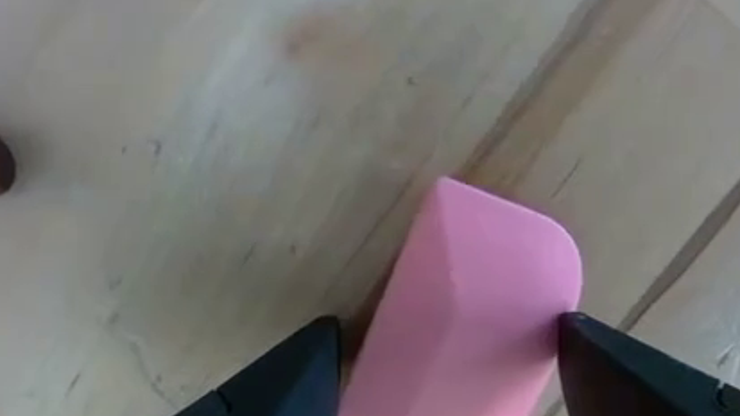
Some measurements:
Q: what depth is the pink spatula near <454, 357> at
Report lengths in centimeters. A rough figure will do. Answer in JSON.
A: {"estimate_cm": 9}
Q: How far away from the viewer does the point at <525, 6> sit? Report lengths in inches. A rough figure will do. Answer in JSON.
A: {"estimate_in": 3}
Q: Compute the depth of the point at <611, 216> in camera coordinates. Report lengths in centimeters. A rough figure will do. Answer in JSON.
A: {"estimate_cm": 9}
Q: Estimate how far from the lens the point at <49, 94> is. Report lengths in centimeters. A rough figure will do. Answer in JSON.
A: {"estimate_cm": 8}
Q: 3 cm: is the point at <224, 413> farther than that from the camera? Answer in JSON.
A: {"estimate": true}
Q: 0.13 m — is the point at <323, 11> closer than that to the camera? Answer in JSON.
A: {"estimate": true}
